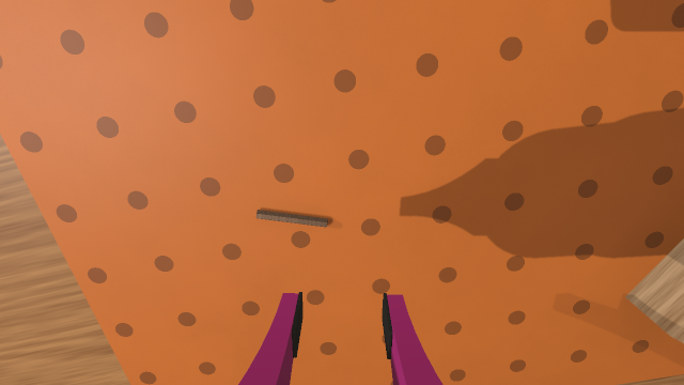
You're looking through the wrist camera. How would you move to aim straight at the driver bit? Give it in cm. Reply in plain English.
Adjust 2.7 cm left and 0.0 cm up.
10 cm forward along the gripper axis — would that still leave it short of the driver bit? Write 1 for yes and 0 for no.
0
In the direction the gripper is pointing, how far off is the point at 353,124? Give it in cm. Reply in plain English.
7.6 cm ahead.
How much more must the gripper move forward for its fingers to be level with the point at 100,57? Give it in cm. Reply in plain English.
About 7.2 cm, forward only.
